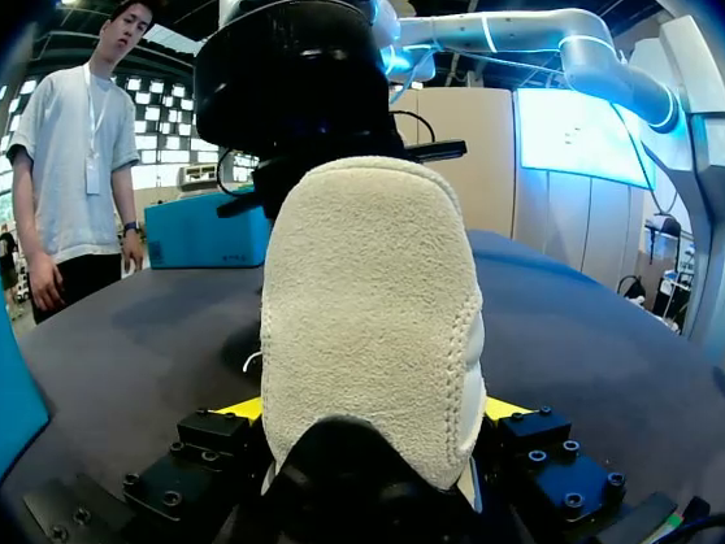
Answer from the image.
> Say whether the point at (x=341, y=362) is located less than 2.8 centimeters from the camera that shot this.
no
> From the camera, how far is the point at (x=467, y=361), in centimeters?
6.2 centimeters
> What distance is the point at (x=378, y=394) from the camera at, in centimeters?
6.0 centimeters
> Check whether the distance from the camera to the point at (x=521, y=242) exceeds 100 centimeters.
yes
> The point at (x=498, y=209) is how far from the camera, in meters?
1.992 meters
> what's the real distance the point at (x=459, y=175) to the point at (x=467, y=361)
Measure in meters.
2.265 meters
